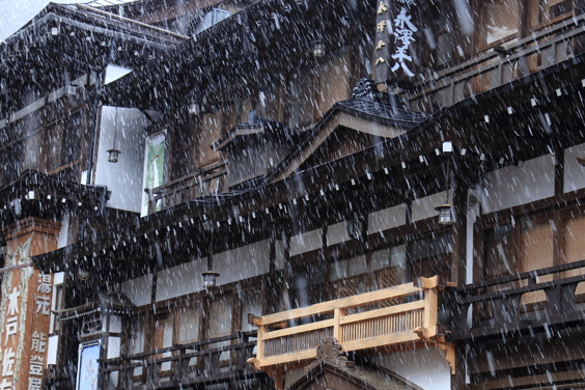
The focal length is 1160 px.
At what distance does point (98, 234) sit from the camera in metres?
24.2

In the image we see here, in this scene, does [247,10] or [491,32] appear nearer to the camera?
[491,32]

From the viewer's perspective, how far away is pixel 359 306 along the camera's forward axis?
57.5 ft

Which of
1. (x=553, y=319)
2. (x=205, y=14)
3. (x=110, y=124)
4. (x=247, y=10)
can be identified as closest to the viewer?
(x=553, y=319)

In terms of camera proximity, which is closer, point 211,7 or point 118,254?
point 118,254

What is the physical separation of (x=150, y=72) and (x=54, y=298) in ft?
17.7

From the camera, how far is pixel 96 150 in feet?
84.4

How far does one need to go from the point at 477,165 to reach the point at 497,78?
136 cm

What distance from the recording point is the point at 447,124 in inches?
618

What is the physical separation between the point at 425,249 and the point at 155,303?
728cm

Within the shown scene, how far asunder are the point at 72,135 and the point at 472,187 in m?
13.5

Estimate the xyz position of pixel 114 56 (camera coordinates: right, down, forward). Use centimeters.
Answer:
(-409, -318, 2670)

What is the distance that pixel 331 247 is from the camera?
18807mm

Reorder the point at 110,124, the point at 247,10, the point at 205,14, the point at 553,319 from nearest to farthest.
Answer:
the point at 553,319 < the point at 247,10 < the point at 110,124 < the point at 205,14

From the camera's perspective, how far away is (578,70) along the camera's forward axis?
13.9 metres

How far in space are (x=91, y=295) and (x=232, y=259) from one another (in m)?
4.70

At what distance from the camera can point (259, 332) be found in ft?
61.3

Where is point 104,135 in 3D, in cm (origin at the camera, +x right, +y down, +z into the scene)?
(-420, -133, 2585)

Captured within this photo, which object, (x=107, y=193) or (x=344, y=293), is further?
(x=107, y=193)

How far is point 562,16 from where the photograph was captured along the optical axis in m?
16.5

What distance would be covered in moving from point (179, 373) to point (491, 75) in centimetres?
803

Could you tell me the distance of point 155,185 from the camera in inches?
1005

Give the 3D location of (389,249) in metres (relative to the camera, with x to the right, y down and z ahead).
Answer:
(1.49, 0.84, 17.86)
